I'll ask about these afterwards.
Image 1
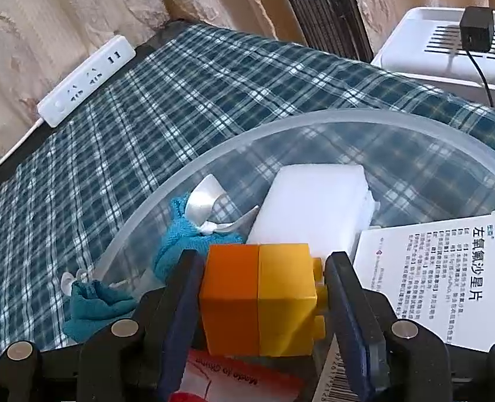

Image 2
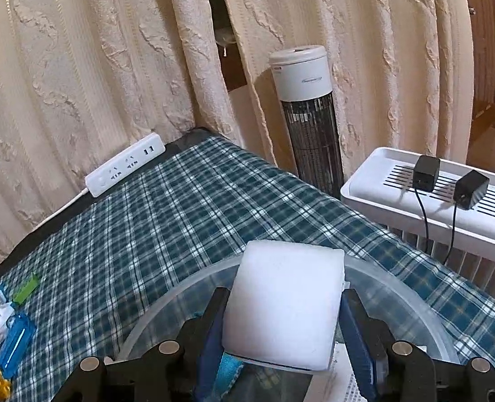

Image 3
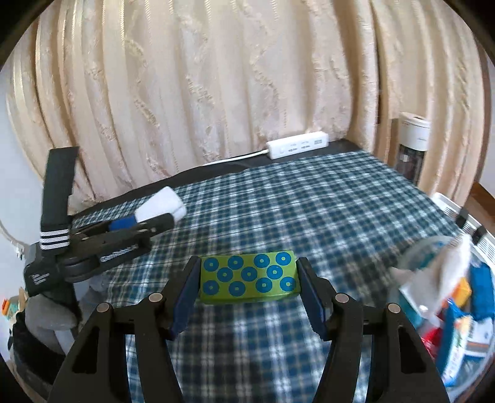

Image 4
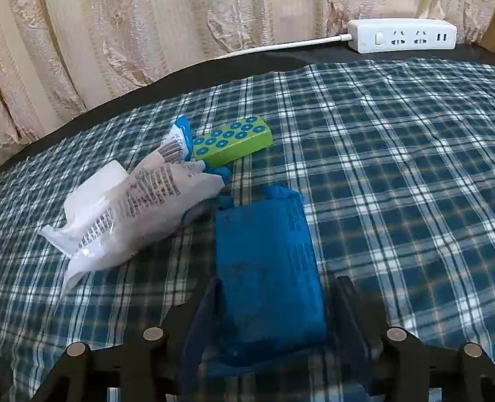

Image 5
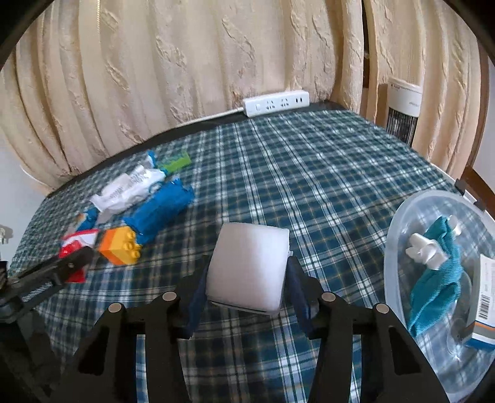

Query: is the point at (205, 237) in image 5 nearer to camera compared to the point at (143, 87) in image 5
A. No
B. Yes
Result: B.
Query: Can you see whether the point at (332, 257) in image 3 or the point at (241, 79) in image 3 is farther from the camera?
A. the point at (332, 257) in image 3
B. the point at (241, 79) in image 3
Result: B.
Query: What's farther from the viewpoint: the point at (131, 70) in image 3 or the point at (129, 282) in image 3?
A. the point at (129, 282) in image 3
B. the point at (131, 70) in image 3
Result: B.
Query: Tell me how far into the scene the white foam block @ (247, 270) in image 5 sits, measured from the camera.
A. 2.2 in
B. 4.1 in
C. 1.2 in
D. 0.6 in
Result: B.
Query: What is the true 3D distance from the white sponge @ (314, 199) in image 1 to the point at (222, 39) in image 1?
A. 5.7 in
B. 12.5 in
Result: B.
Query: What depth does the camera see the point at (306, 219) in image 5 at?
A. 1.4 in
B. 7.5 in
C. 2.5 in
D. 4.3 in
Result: B.
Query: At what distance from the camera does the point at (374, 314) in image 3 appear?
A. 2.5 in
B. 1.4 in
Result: A.
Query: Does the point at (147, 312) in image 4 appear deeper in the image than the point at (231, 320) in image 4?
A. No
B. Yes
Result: B.
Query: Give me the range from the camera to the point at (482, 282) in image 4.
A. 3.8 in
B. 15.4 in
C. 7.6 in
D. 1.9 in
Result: A.
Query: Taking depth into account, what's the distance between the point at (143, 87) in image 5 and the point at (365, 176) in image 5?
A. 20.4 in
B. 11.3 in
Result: A.
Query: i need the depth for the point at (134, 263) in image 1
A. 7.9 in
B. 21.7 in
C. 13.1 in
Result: A.
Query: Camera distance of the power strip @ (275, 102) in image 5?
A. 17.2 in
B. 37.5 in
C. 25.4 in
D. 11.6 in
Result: A.
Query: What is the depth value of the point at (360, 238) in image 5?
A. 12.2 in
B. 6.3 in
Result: B.
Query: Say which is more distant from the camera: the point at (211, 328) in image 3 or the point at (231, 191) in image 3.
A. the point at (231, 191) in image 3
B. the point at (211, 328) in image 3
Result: A.
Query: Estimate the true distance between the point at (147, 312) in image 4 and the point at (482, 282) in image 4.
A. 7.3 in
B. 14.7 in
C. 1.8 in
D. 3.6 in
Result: A.
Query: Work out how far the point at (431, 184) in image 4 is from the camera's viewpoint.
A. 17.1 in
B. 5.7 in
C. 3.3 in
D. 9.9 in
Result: B.
